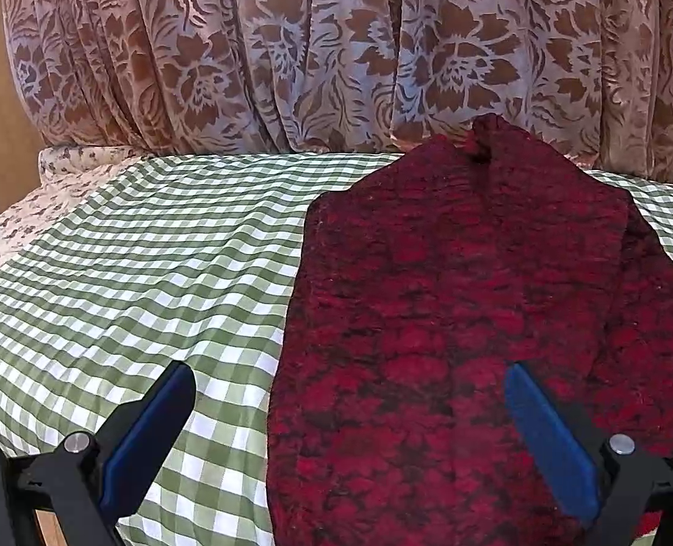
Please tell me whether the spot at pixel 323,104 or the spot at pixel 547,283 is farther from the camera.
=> The spot at pixel 323,104.
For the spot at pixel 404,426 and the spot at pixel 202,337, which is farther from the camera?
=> The spot at pixel 202,337.
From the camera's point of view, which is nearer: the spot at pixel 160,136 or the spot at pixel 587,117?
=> The spot at pixel 587,117.
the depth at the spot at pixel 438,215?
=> 326 millimeters.
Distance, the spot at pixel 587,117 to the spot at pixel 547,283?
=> 424 millimeters.
